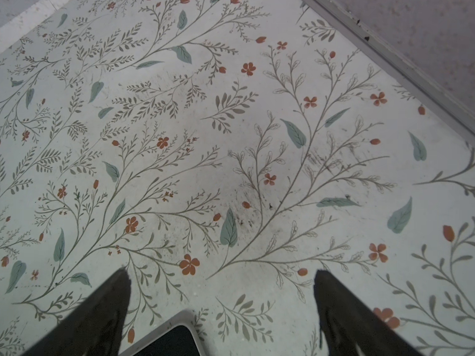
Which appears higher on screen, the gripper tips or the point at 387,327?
the gripper tips

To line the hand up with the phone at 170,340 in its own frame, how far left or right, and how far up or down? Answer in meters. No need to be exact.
left: 0.05 meters, then down: 0.13 meters

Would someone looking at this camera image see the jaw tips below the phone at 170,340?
no

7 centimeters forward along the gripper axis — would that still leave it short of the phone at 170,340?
no

